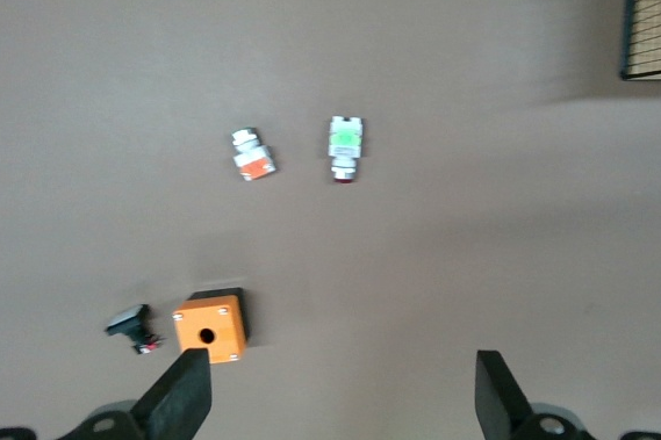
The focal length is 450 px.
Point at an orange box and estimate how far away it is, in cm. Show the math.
Pixel: (209, 322)
Opposite edges: (177, 331), (244, 323)
Span in the image = sqrt((244 - 177)^2 + (331 - 323)^2) = 67 px
True span: about 8.2 cm
Depth = focal length * true span / span in the image = 450 * 8.2 / 67 = 55.1 cm
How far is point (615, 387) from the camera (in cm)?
66.8
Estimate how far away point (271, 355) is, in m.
0.644
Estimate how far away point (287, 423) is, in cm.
66.4
